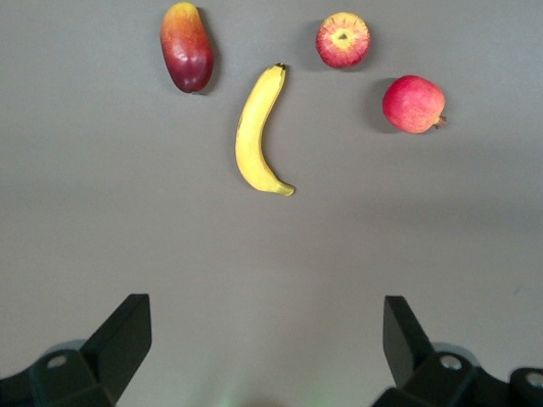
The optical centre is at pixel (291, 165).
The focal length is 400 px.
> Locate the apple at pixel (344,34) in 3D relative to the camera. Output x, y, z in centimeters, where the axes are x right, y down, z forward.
6.7, -16.8, 50.5
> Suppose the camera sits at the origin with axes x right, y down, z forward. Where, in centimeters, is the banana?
-5.3, 0.8, 57.8
